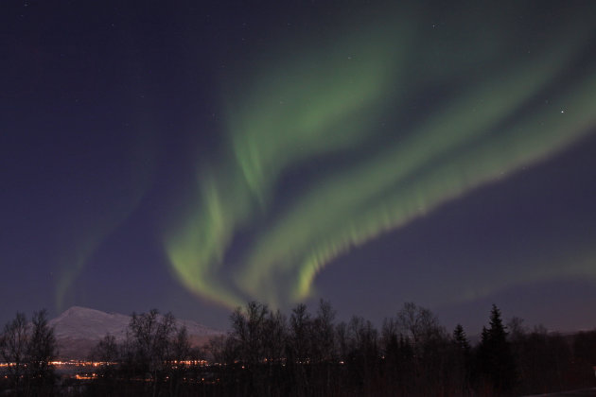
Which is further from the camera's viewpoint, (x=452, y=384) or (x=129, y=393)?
(x=129, y=393)

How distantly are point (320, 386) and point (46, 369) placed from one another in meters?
50.9

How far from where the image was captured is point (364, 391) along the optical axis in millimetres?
21828

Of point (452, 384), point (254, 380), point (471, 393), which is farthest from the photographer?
point (254, 380)

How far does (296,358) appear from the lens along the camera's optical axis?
7150 cm

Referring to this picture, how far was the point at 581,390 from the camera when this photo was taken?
47.6ft

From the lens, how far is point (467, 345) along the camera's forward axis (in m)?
69.1

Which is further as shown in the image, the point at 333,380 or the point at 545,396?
the point at 333,380

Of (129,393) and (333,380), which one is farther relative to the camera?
(129,393)

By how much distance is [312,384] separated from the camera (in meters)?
59.7

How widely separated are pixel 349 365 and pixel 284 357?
12342mm

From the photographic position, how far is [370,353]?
78.1 m

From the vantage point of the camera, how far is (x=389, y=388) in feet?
70.0

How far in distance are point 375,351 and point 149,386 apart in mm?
39086

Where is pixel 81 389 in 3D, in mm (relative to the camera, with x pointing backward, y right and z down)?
(-76562, -35946, 31856)

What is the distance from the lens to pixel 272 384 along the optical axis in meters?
69.9

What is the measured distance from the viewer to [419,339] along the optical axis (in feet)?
256

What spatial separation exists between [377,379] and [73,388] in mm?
70525

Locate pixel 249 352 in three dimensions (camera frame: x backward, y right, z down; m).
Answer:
(-78.69, -8.33, 26.27)

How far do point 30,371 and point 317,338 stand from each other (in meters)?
48.3

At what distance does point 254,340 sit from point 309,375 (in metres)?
15.1

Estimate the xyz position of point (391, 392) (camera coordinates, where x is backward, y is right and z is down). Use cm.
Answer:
(-2006, 406, 847)

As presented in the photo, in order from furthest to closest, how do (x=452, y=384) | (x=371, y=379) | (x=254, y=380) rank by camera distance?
1. (x=254, y=380)
2. (x=371, y=379)
3. (x=452, y=384)
